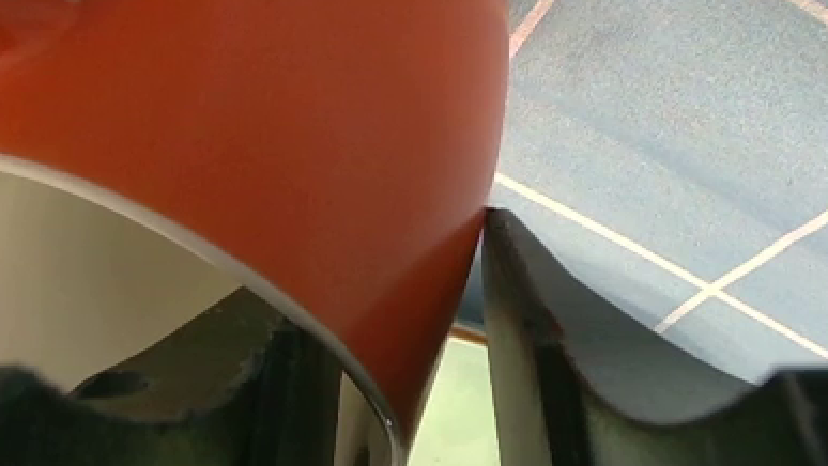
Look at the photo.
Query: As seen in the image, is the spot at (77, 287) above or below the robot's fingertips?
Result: Below
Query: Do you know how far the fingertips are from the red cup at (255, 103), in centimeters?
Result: About 5.4 centimeters
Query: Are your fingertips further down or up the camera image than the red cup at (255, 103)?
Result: Down
